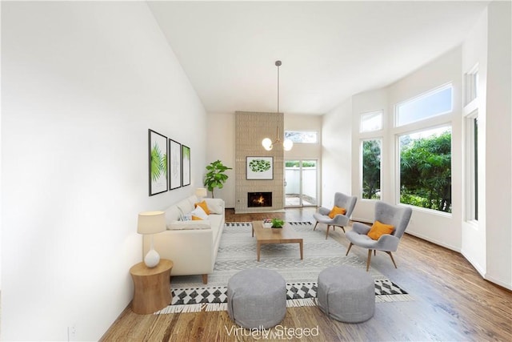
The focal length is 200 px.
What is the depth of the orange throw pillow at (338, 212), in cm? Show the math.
Opposite edges: (328, 215), (345, 209)
Real size ≈ 41.8 cm
Apparent size = √((345 − 328)² + (215 − 209)²) = 18 px
Distance = focal length × real size ÷ apparent size = 200 × 41.8 ÷ 18 = 464.4 cm
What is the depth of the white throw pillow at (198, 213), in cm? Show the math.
Opposite edges: (195, 208), (206, 219)
Real size ≈ 30.6 cm
Apparent size = √((206 − 195)² + (219 − 208)²) = 16 px
Distance = focal length × real size ÷ apparent size = 200 × 30.6 ÷ 16 = 382.5 cm
